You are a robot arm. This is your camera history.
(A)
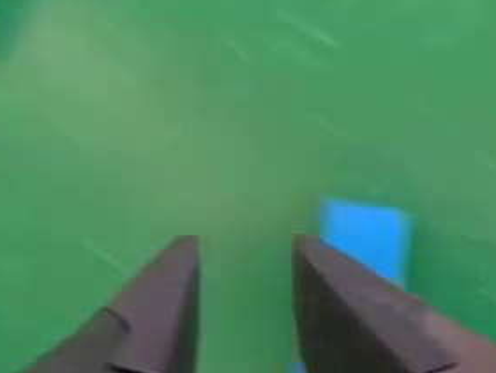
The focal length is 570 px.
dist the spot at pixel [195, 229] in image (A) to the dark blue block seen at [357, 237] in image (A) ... 5.7 cm.
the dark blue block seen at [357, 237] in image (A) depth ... 17.6 cm.
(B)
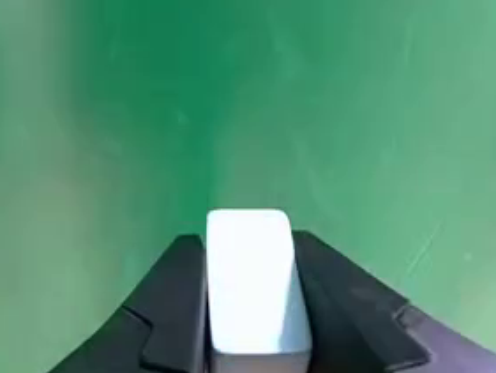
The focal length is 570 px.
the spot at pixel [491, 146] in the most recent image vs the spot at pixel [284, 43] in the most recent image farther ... The spot at pixel [491, 146] in the most recent image.
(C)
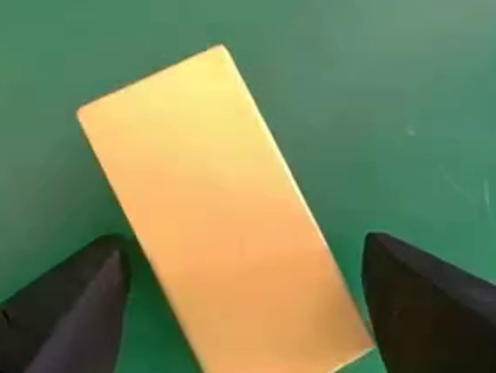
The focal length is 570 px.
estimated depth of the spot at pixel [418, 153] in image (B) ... 15.2 cm.
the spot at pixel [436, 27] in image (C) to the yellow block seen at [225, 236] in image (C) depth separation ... 2.3 cm.
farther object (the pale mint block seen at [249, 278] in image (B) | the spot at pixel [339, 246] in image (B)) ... The spot at pixel [339, 246] in image (B).
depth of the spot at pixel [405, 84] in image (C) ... 11.2 cm.
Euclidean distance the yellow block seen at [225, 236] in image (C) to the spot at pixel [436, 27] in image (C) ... 6.1 cm.
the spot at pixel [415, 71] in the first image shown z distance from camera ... 18.8 cm.
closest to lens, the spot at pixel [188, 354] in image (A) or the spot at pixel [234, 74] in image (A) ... The spot at pixel [188, 354] in image (A).
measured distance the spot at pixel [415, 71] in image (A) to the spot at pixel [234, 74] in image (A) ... 6.1 cm.
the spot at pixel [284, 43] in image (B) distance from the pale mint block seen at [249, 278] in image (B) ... 6.3 cm.
